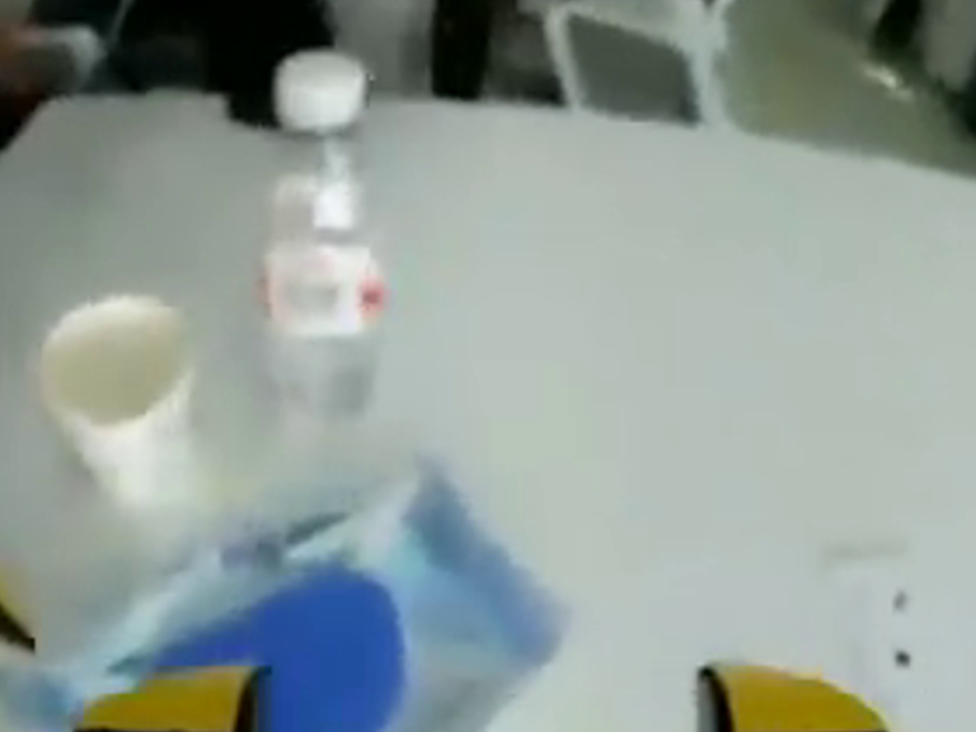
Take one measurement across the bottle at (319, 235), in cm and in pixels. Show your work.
Actual size ≈ 3.8 cm
Edges: (269, 240), (363, 232)
Size in pixels = √((363 - 269)² + (240 - 232)²) = 94 px
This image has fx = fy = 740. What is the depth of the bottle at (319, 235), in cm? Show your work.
Distance = focal length × actual size / size in pixels = 740 × 3.8 / 94 = 29.9 cm
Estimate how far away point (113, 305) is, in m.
0.294
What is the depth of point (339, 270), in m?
0.294
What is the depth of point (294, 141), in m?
0.568
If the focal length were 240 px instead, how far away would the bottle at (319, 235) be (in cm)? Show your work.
Distance = focal length × actual size / size in pixels = 240 × 3.8 / 94 = 9.7 cm
